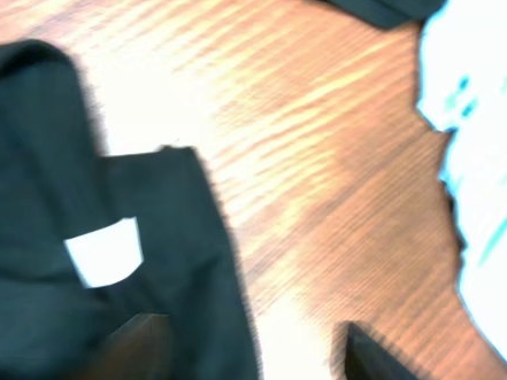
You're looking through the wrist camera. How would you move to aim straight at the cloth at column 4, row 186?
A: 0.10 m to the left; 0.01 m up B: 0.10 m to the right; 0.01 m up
A
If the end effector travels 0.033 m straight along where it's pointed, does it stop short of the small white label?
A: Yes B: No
A
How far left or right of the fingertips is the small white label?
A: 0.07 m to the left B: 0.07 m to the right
A
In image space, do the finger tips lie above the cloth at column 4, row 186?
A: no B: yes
A
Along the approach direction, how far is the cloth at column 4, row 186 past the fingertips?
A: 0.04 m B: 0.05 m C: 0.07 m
C
